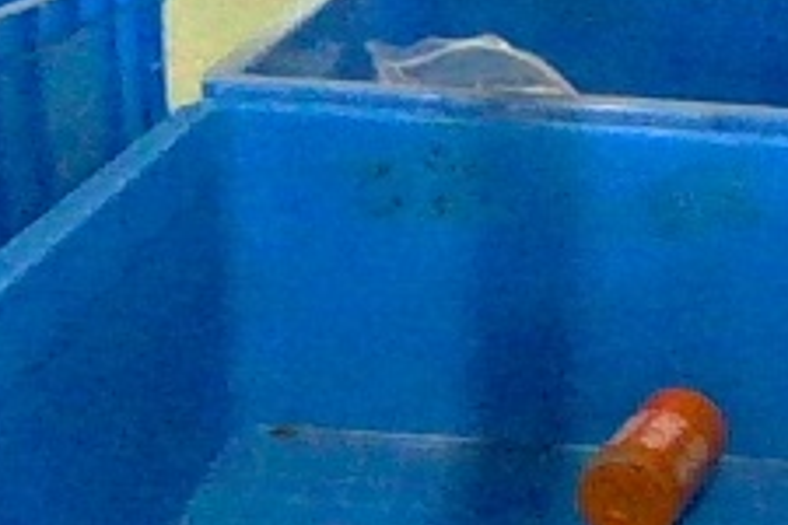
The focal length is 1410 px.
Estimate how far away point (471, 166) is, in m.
0.622
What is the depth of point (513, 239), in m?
0.639
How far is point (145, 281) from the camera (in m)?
0.541
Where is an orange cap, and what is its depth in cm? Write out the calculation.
Position in the image: (649, 470)
Edges: (611, 440), (696, 496)
Apparent size = sqrt((696 - 611)**2 + (496 - 440)**2) = 102 px
Real size ~ 4.4 cm
Depth = focal length * real size / apparent size = 1410 * 4.4 / 102 = 60.8 cm
